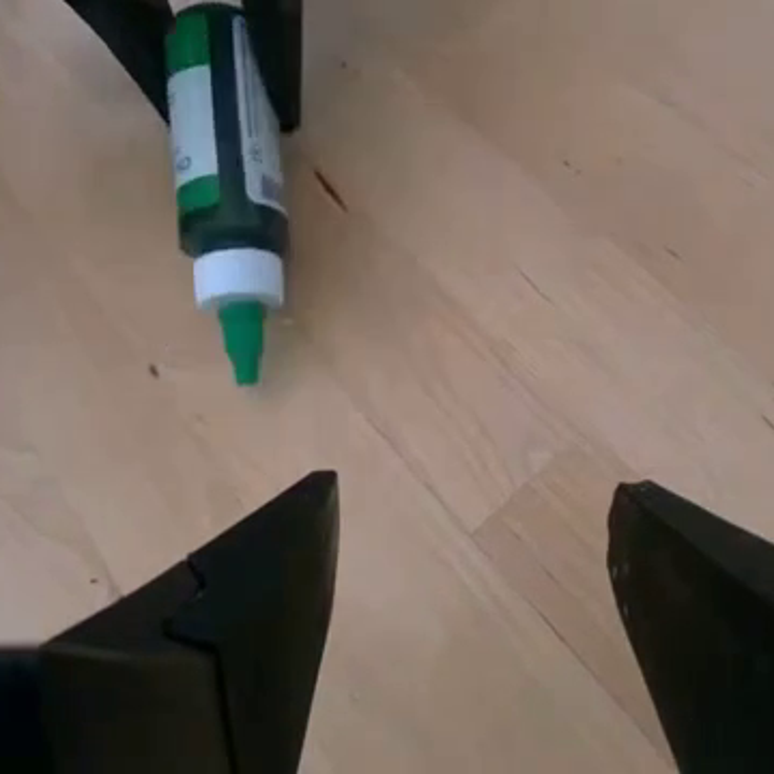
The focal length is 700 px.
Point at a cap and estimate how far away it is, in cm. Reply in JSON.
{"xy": [241, 312], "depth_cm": 21.3}
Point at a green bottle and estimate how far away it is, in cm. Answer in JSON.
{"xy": [224, 121], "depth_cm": 21.5}
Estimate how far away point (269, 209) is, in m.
0.21
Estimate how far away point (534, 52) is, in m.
0.25
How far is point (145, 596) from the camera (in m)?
0.07
